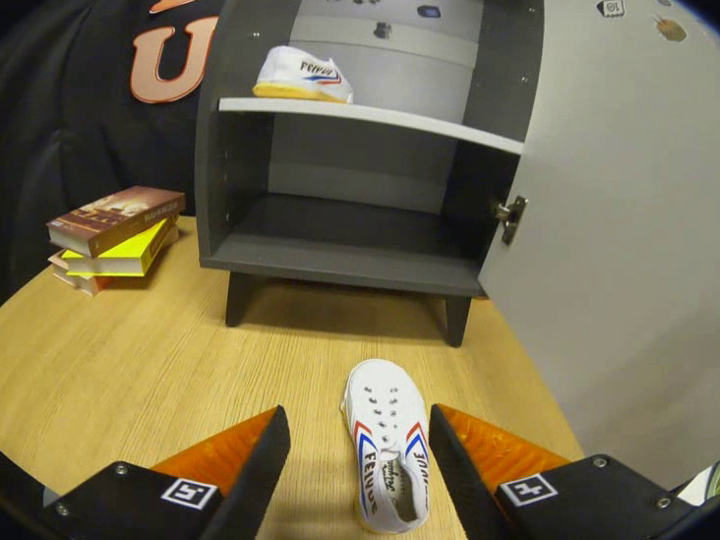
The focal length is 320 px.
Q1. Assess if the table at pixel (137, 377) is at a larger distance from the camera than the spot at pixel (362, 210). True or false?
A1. false

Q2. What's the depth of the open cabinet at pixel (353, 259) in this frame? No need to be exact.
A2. about 15 inches

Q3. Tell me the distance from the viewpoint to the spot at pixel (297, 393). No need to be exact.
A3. about 13 inches

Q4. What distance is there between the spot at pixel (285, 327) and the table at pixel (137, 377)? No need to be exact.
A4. about 8 inches

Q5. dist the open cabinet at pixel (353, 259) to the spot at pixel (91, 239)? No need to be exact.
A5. about 15 inches

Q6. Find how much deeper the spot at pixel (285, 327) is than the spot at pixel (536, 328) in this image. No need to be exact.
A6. about 6 inches

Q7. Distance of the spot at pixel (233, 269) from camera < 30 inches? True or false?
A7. true

